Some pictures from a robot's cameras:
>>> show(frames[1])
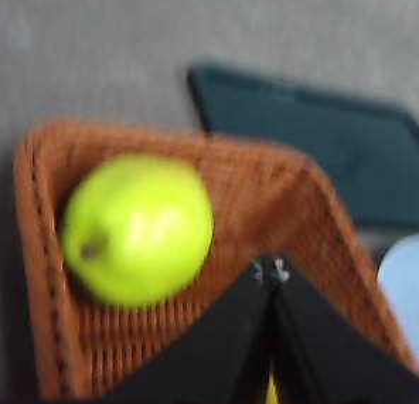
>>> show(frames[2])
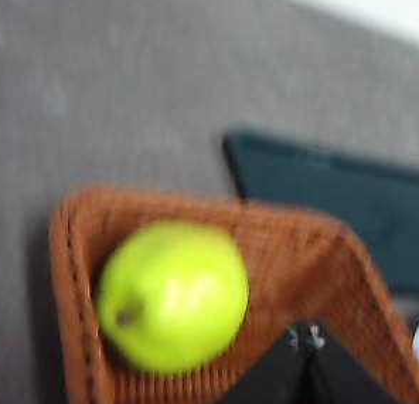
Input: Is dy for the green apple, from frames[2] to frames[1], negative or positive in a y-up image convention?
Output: positive
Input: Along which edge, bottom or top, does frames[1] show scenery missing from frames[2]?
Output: bottom
